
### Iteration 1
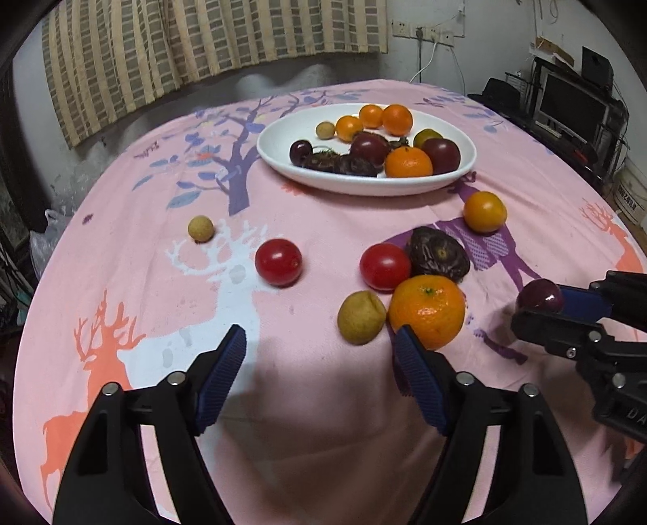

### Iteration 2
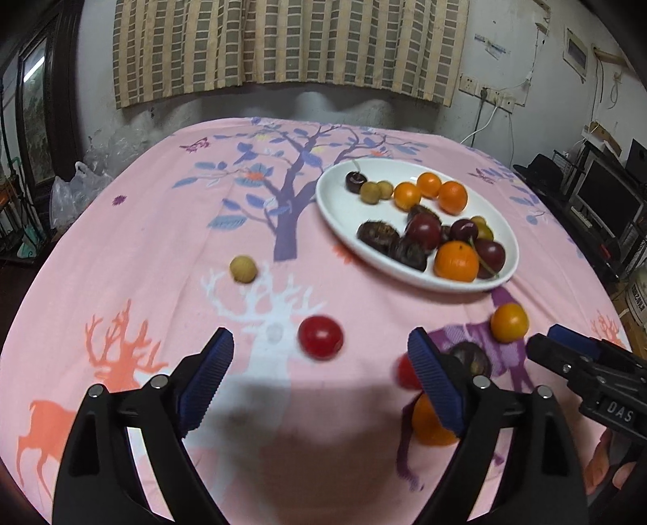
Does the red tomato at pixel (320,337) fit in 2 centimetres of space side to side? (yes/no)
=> No.

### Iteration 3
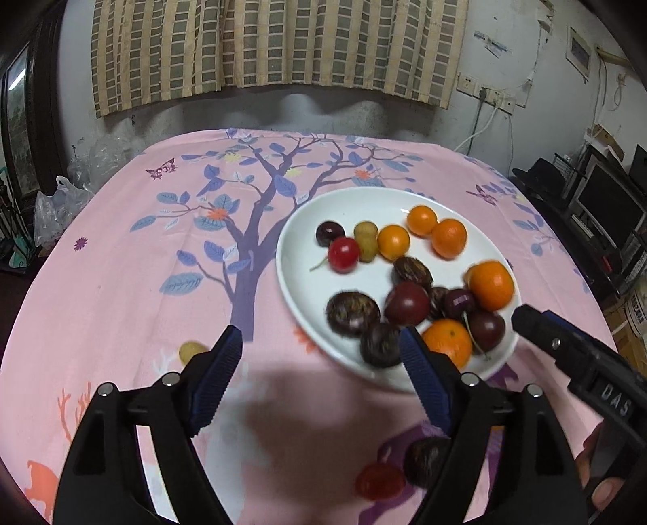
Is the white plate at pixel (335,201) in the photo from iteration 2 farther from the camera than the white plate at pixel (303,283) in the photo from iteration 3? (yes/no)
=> Yes.
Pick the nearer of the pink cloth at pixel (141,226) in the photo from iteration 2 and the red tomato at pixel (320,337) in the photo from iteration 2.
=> The red tomato.
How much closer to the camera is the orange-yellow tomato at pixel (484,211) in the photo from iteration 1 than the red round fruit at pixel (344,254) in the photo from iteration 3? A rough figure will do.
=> 6 centimetres.
